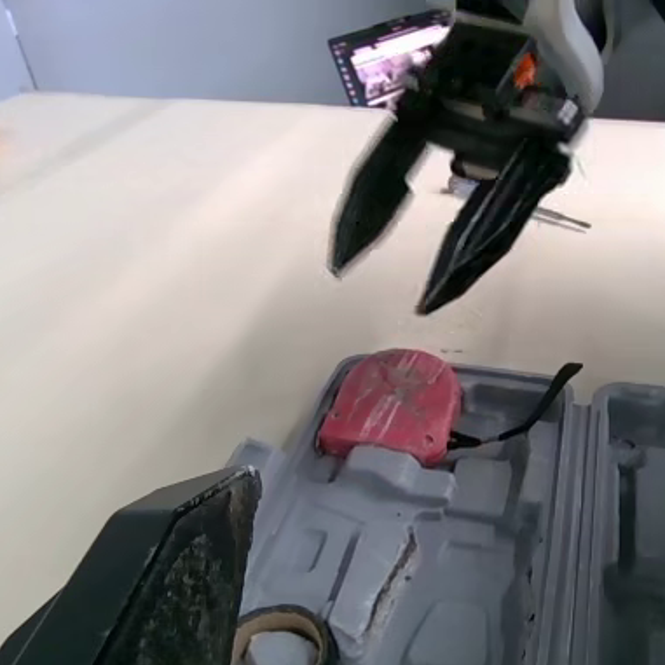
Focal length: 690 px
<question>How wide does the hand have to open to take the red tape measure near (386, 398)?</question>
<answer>5.9cm</answer>
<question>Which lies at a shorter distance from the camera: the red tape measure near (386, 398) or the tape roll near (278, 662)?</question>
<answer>the tape roll</answer>
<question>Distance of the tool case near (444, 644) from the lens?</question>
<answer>23.7cm</answer>
